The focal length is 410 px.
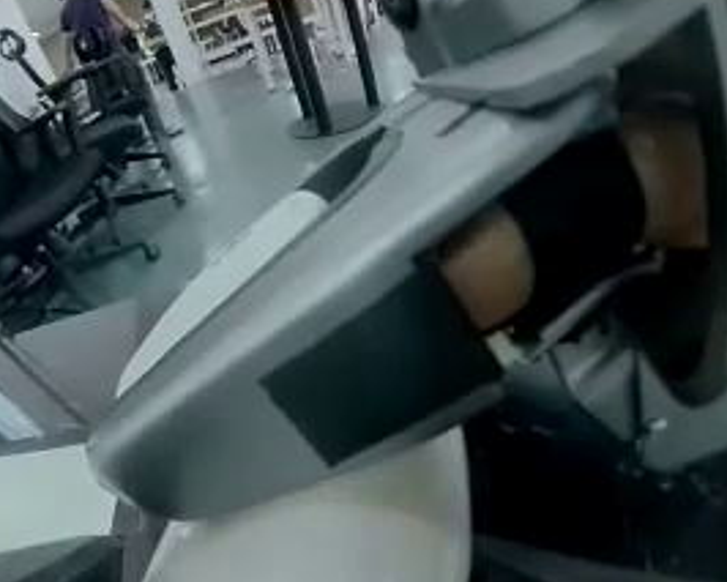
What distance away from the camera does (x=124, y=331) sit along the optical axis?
0.259 metres

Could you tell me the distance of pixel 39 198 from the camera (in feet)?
3.399

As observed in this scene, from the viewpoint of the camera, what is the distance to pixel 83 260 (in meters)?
1.380

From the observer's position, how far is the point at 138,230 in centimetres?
175.7

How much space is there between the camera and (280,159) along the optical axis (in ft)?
6.902

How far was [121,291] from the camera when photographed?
4.536 ft

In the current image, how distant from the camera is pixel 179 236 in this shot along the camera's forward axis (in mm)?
1645

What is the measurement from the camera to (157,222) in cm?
178.6

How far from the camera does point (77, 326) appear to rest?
271 mm

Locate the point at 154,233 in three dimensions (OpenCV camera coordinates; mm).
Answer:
(-937, -279, 1710)
